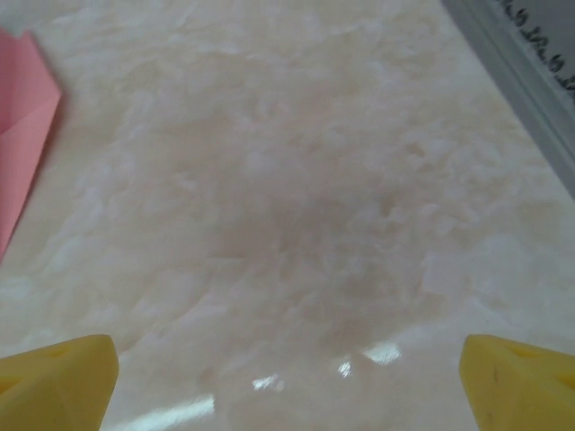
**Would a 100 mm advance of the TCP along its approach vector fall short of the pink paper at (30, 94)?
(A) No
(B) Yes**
(B) Yes

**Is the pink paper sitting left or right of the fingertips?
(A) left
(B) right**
(A) left

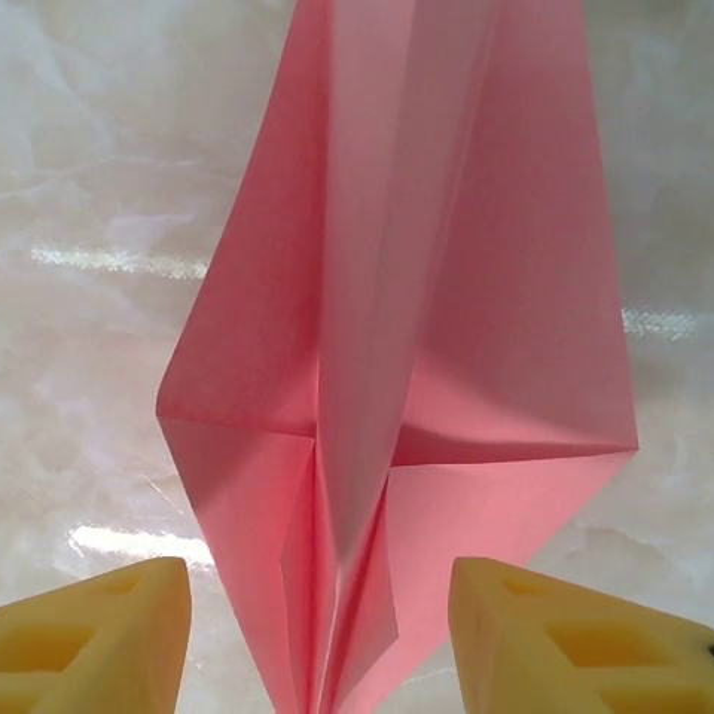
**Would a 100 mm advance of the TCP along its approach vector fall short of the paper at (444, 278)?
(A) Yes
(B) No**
(B) No

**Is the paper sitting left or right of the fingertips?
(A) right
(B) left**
(A) right

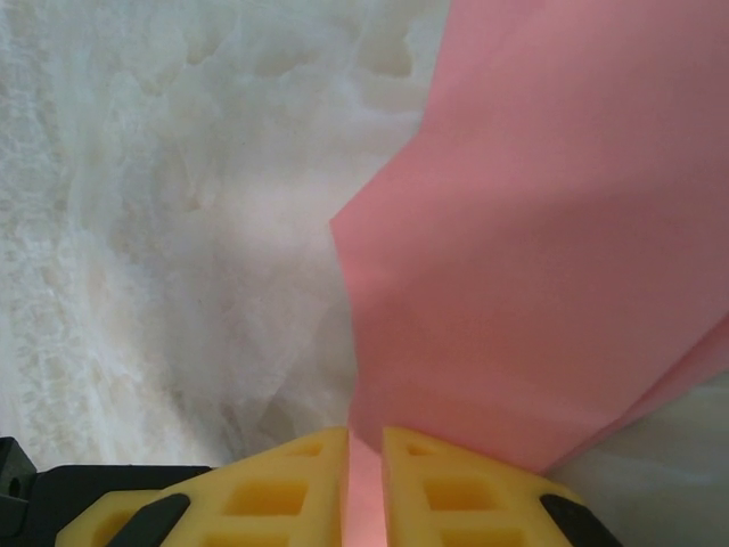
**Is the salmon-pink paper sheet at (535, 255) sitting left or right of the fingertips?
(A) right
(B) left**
(A) right

